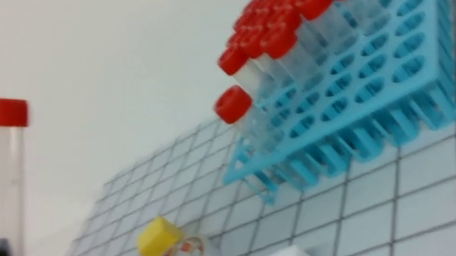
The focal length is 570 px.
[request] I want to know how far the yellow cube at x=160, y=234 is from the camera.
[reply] roughly 21.4 in
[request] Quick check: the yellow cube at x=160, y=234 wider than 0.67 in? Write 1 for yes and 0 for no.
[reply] 1
